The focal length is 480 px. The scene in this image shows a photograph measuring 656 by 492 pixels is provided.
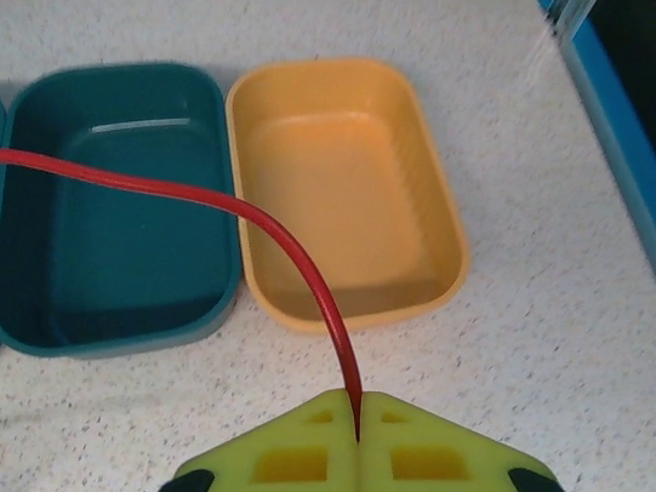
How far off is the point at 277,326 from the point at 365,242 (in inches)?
4.11

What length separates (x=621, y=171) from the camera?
473 millimetres

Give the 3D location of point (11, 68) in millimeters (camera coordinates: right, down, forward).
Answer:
(-314, -176, 482)

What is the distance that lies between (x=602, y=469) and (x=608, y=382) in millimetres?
68

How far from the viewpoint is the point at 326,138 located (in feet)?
1.511

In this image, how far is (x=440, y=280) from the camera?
38.2cm

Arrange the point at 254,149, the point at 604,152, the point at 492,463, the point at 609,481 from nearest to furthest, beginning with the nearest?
the point at 492,463, the point at 609,481, the point at 254,149, the point at 604,152

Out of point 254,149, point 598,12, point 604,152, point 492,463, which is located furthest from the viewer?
point 598,12

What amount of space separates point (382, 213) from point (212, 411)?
21.5cm

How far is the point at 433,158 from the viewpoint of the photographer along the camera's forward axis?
382mm

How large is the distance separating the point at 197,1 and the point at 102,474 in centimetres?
48.1

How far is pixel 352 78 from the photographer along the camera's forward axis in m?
0.438

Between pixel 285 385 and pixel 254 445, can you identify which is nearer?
pixel 254 445

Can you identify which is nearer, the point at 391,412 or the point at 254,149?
the point at 391,412

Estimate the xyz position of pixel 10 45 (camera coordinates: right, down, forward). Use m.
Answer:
(-0.323, -0.205, 0.494)

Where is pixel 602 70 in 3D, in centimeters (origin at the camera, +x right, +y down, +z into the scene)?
(32.8, -21.0, 54.6)

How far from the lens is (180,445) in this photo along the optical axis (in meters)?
0.340

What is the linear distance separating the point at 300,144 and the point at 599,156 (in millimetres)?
309

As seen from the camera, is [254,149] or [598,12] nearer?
[254,149]

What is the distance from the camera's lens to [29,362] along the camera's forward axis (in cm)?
36.0

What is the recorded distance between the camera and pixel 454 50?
1.743 ft

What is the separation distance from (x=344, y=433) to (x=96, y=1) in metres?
0.604

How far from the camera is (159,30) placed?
0.516 metres
